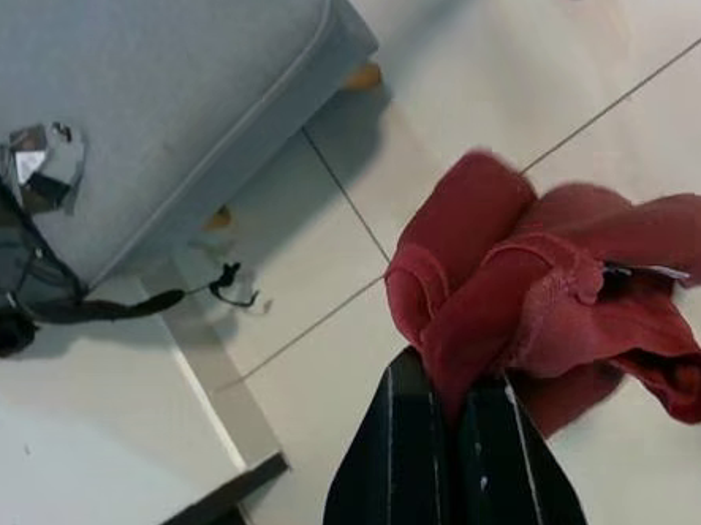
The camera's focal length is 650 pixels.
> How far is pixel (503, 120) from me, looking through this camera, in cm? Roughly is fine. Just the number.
87
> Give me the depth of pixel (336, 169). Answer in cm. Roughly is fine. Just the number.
101
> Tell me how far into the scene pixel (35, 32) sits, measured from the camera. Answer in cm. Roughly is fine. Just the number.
74
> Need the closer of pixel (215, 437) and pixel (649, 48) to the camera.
pixel (649, 48)
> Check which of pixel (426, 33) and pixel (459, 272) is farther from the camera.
pixel (426, 33)
